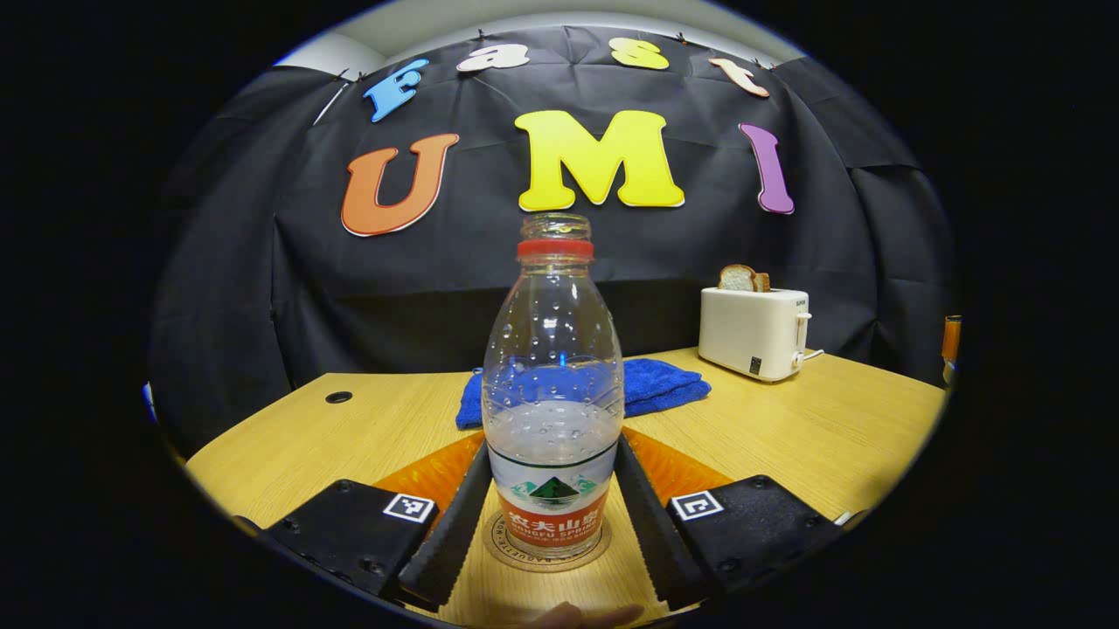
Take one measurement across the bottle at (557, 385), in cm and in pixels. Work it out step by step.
Real size ~ 5.4 cm
Edge pixels: (483, 385), (623, 385)
Size in pixels = 623 - 483 = 140 px
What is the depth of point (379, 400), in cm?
36.6
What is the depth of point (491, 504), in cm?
17.3
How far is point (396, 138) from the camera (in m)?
0.452
